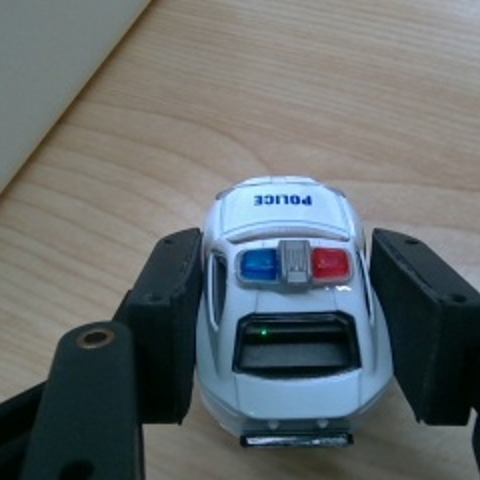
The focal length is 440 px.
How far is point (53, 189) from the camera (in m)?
0.155
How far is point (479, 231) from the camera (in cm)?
12.5
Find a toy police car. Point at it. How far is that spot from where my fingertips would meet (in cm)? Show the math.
Where the fingertips would meet: at (283, 273), depth: about 11.2 cm
Toy police car: at (285, 309), depth: about 7.9 cm
Ahead = object depth - fingertip depth = 7.9 - 11.2 = -3.3 cm
Right of the fingertips: about -0.2 cm
Down from the fingertips: about 0.4 cm
Total distance = sqrt(ahead^2 + right^2 + down^2) = sqrt((-3.3)^2 + (-0.2)^2 + 0.4^2) = 3.3 cm
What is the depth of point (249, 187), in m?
0.096
